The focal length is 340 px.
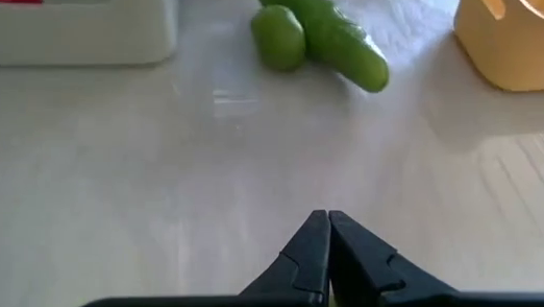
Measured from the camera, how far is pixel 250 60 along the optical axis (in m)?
0.32

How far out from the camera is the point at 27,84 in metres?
0.29

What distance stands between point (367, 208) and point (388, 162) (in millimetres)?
46

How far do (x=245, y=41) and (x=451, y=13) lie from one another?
248mm

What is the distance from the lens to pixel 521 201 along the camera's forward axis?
0.24 m

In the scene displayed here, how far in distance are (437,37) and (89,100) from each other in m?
0.34

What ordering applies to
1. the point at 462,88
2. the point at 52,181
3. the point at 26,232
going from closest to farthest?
the point at 26,232 → the point at 52,181 → the point at 462,88

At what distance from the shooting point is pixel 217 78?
11.85 inches

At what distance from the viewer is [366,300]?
0.207 feet

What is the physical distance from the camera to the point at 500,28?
0.917ft

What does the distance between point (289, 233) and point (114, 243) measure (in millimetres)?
108

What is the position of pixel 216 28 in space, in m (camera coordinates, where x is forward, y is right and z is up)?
(0.341, -0.054, 0.122)

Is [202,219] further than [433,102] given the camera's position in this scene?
No

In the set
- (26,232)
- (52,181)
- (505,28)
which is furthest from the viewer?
(505,28)

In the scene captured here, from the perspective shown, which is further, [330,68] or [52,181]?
[330,68]

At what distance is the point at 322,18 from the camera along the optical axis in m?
0.29

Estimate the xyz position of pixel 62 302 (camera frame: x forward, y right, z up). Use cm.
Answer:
(19.3, -11.6, -8.2)

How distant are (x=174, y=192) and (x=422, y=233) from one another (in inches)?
6.77

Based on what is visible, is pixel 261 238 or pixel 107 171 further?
pixel 107 171

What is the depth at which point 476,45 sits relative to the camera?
0.32 metres

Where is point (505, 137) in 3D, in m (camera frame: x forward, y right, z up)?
(0.276, 0.203, 0.014)

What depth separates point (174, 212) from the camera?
22.6 centimetres

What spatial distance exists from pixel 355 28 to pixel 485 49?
131 mm
